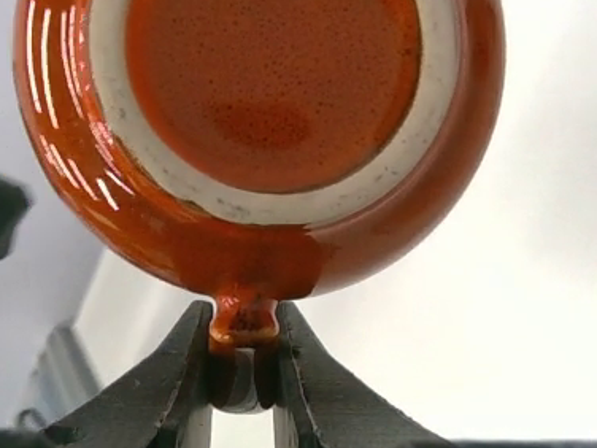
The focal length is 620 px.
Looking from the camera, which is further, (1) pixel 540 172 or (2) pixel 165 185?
(1) pixel 540 172

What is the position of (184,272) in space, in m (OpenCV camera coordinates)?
(-0.020, 0.009, 0.109)

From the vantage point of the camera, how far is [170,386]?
0.298 feet

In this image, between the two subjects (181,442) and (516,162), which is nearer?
(181,442)

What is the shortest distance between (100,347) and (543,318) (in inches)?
20.92

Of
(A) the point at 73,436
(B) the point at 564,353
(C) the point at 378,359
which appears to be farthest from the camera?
(C) the point at 378,359

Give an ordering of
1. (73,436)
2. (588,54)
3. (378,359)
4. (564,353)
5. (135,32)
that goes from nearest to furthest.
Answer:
(73,436), (135,32), (564,353), (588,54), (378,359)

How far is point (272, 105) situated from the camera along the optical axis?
0.336 feet

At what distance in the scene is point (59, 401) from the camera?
72.5 cm

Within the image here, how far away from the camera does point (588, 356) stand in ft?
0.932

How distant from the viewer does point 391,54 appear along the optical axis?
10.4 cm

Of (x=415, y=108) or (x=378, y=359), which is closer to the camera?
(x=415, y=108)

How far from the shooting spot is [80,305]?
2.724 ft

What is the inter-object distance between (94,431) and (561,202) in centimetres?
28.9

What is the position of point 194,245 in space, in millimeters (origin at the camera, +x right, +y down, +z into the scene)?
(-18, 4, 106)

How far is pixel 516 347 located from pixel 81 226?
62.2 centimetres

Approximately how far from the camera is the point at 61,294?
809 mm

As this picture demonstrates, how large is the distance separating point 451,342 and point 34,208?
1.938 feet

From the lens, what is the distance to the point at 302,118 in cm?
10.3

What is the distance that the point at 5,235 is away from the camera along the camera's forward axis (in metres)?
0.331

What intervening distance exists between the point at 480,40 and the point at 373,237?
3.9 centimetres

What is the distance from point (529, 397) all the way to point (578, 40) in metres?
0.185

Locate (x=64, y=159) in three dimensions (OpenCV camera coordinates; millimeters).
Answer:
(-40, -11, 103)
